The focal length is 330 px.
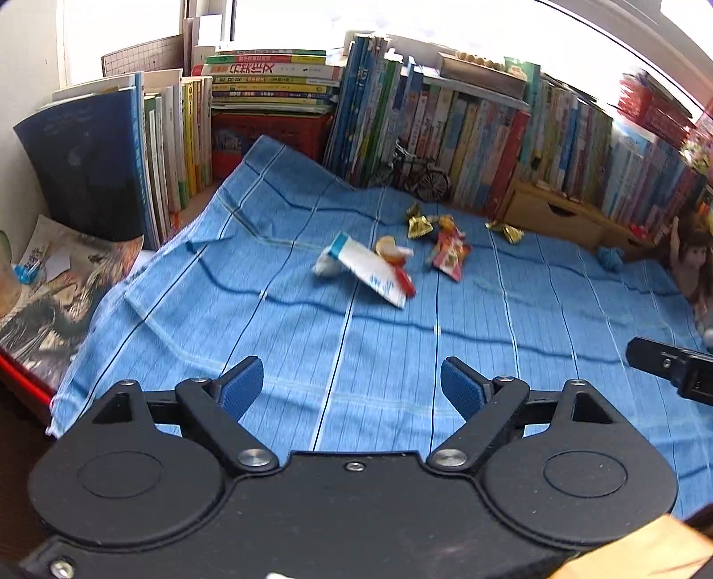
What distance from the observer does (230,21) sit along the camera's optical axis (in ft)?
1.972

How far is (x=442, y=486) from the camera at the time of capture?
5.2cm

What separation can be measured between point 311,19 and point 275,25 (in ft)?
0.308

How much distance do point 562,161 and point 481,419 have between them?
70.6 cm

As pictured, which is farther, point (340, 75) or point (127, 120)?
point (340, 75)

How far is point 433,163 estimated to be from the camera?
0.611 meters

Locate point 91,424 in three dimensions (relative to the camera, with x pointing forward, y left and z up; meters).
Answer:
(0.057, 0.065, -0.035)

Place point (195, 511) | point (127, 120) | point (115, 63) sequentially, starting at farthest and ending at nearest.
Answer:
point (115, 63)
point (127, 120)
point (195, 511)

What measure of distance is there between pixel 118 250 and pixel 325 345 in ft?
0.953

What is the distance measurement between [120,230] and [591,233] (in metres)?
0.856

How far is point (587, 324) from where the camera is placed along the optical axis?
0.443m

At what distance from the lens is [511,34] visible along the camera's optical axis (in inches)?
21.77

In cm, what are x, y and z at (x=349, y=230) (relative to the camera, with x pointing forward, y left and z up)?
(51.4, 0.9, 8.1)

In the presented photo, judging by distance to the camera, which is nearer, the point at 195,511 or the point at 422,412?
the point at 195,511

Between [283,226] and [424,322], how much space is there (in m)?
0.259

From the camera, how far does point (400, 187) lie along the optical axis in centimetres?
62.7

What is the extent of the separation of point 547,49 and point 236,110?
716 millimetres

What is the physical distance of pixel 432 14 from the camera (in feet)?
1.870

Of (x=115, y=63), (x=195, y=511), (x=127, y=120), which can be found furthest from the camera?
(x=115, y=63)

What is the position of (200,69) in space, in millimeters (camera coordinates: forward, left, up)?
(491, 295, 407)

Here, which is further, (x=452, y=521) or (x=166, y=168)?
(x=166, y=168)

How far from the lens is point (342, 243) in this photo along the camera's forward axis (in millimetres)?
433

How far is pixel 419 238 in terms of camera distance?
0.528 meters
